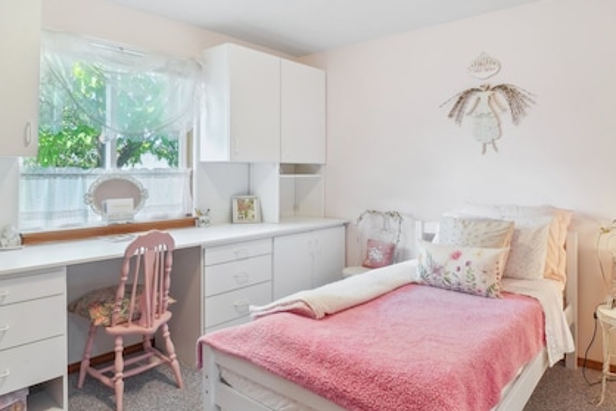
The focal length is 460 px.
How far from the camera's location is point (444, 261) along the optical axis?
2.53m

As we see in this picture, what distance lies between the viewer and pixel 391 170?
12.6ft

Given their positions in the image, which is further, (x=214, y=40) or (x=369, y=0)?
(x=214, y=40)

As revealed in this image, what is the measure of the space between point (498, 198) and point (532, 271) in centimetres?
79

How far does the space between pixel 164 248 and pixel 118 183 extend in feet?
2.85

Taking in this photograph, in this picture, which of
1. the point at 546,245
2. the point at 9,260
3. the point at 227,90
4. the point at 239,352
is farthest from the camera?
the point at 227,90

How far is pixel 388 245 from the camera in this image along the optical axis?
12.4ft

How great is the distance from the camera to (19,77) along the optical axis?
89.2 inches

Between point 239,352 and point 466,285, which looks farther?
point 466,285

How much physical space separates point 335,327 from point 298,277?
5.72ft

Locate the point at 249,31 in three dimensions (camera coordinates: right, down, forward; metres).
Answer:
(-0.46, -1.37, 3.66)

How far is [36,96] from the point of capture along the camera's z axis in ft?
7.66

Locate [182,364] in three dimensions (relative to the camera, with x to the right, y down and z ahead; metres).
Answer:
(-0.83, 1.05, 2.99)

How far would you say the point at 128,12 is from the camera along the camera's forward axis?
3109mm

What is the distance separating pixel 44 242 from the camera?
8.87 feet

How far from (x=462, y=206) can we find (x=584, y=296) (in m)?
0.95

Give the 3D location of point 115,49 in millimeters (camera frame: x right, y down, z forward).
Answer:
(-1254, -1015, 2985)

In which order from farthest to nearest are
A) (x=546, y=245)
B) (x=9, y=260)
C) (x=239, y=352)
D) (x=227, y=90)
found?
(x=227, y=90), (x=546, y=245), (x=9, y=260), (x=239, y=352)

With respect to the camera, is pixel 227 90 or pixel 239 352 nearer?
pixel 239 352

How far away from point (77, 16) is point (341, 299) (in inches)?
93.9

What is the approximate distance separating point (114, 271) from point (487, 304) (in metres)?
2.29

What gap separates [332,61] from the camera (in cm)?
421

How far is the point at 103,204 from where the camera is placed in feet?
9.71
